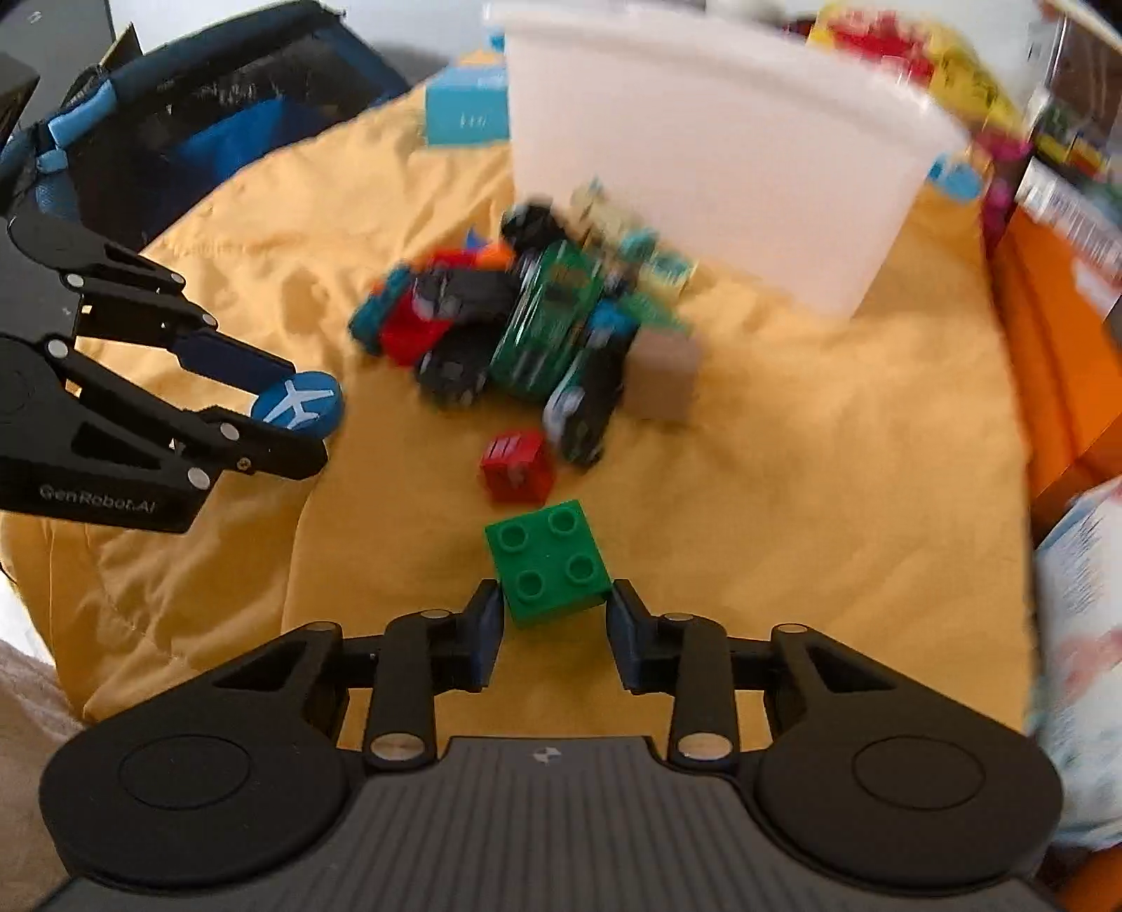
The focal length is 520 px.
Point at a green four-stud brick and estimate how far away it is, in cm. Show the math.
Position in the image: (548, 561)
Edges: (532, 511), (565, 613)
Size in pixels = √((565 − 532)² + (613 − 511)²) = 107 px
Real size ≈ 2.8 cm
Distance from the camera = focal length × real size ÷ size in pixels = 520 × 2.8 ÷ 107 = 13.6 cm
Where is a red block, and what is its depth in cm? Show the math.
Position in the image: (515, 467)
Edges: (480, 468), (554, 466)
Size in pixels = √((554 − 480)² + (468 − 466)²) = 74 px
Real size ≈ 2.7 cm
Distance from the camera = focal length × real size ÷ size in pixels = 520 × 2.7 ÷ 74 = 19.0 cm
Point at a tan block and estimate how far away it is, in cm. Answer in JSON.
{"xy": [667, 379], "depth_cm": 20.3}
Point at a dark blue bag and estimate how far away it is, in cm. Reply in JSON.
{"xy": [197, 134], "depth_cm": 49.5}
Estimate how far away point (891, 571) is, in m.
0.177
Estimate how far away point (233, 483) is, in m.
0.188
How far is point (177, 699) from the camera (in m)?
0.054
